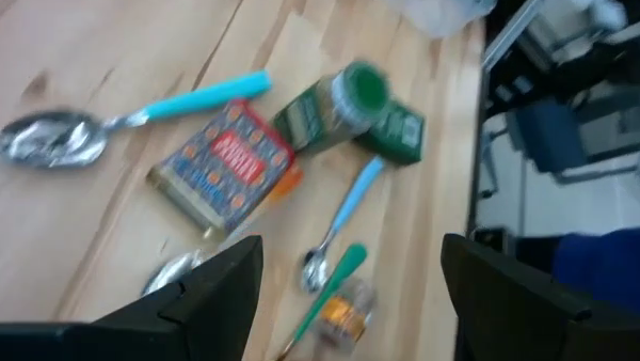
Checking: how far is the red box near (226,162) from my camera right now?
A: 23.8 centimetres B: 52.1 centimetres C: 114.1 centimetres D: 10.9 centimetres

A: 23.8 centimetres

Work out how far the spot at (309,260) is from the camera's viewpoint.
A: 15.4 centimetres B: 115.4 centimetres C: 30.1 centimetres D: 59.0 centimetres

C: 30.1 centimetres

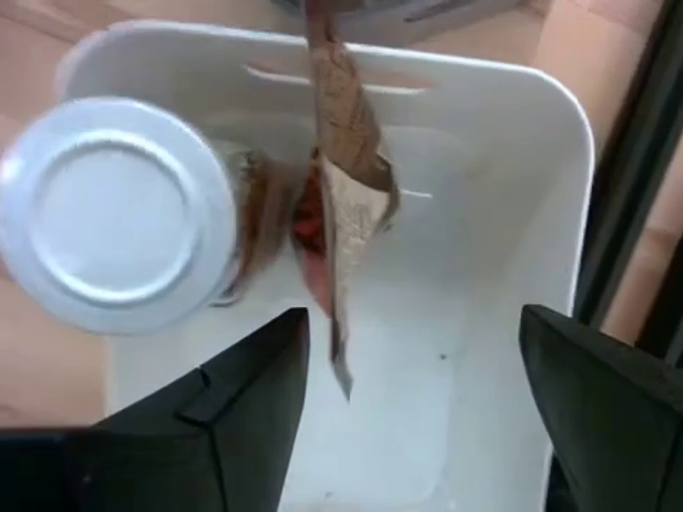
Checking: how far is the spot at (609,455) from my camera right now?
A: 14.7 centimetres B: 55.0 centimetres C: 28.4 centimetres D: 7.6 centimetres

D: 7.6 centimetres

Work out how far the white lid near (108,214) is from the camera's viewpoint.
A: 4.4 centimetres B: 8.9 centimetres

B: 8.9 centimetres

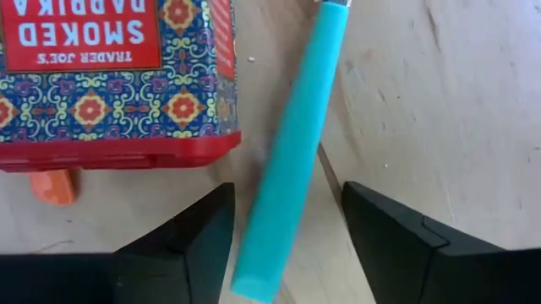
Checking: how far is the spoon near (287,144) from my camera right now?
A: 42.1 centimetres B: 9.0 centimetres C: 19.5 centimetres

B: 9.0 centimetres

Work out how far the spot at (109,174) is from the camera's viewpoint.
A: 22.8 centimetres B: 11.1 centimetres

B: 11.1 centimetres

